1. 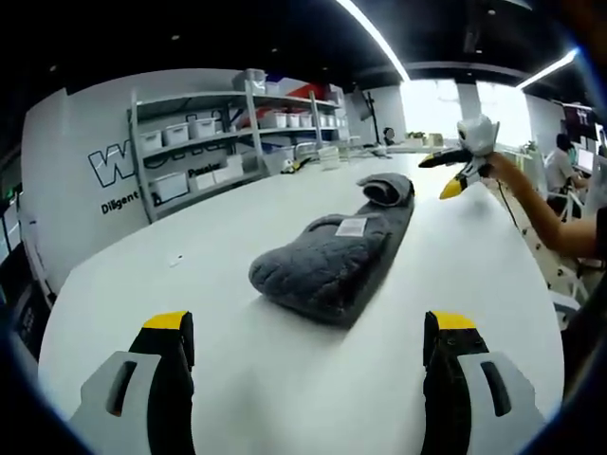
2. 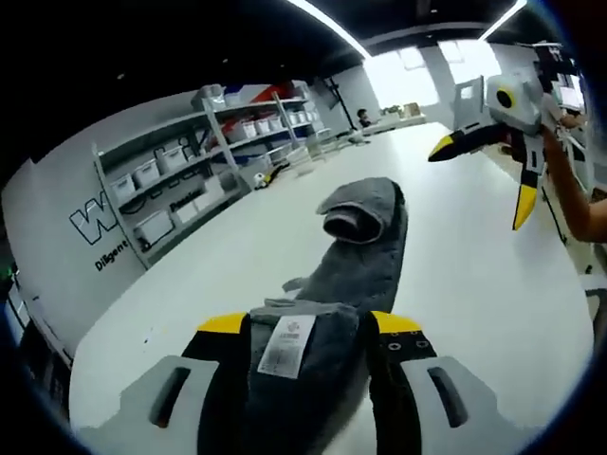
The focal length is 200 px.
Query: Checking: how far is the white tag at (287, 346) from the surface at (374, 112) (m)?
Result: 5.994
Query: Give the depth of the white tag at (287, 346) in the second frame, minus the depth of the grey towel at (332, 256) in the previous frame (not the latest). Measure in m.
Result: -0.065
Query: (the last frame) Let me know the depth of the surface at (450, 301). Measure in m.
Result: 0.138
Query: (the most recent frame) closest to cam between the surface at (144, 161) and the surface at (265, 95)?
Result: surface at (144, 161)
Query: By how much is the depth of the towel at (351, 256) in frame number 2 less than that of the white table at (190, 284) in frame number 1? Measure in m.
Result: 0.034
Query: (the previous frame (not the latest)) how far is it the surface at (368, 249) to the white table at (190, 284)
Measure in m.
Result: 0.253
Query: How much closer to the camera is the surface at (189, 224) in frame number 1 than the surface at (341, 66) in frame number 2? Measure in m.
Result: 3.802
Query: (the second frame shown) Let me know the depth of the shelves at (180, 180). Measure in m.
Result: 2.302
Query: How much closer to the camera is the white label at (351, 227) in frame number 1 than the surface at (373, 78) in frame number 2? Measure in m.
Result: 3.974
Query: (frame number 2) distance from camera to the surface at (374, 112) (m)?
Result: 4.756
